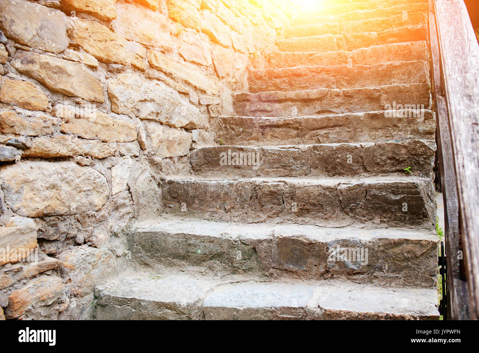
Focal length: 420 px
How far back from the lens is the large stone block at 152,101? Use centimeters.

about 208.1 centimeters

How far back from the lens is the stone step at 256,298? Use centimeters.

about 163.8 centimeters

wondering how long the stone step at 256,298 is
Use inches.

about 52.2 inches

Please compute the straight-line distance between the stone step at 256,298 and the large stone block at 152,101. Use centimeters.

about 107.2 centimeters

